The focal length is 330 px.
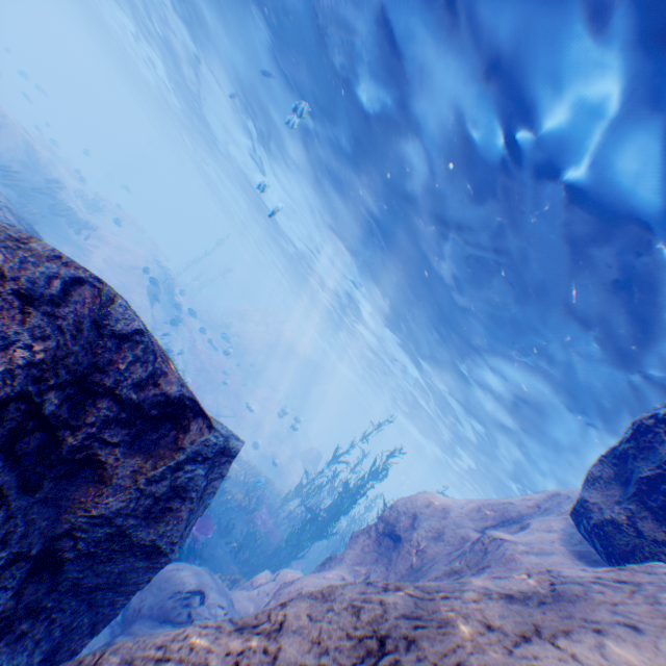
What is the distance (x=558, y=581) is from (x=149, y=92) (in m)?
50.2

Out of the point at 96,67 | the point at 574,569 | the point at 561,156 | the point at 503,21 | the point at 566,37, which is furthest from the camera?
the point at 96,67

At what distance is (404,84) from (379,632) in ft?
32.9

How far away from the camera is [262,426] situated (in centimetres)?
3303

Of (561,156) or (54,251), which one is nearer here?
(54,251)

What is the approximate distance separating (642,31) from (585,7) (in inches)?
33.5

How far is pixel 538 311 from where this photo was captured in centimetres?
937

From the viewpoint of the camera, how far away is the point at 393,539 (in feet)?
26.2

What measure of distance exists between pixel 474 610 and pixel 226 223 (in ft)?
212

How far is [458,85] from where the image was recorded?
695 cm

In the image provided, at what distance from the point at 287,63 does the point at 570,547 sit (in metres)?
15.1

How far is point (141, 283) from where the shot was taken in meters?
22.1

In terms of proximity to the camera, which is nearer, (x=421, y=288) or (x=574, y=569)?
(x=574, y=569)

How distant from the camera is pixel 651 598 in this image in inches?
92.4

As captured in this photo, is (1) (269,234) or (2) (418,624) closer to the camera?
(2) (418,624)

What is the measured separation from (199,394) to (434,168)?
791 inches

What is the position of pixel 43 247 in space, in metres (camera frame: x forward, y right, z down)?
(3.01, -2.62, -0.77)

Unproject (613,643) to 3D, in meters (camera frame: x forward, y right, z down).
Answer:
(2.04, 1.71, 1.90)

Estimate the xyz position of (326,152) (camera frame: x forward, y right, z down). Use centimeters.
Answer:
(1334, -27, -723)

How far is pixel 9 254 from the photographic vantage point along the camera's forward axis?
242cm

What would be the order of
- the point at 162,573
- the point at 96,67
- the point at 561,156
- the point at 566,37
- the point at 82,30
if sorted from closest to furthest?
the point at 566,37, the point at 561,156, the point at 162,573, the point at 82,30, the point at 96,67

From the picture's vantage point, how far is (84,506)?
2.75 meters

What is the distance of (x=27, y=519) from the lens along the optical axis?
94.8 inches
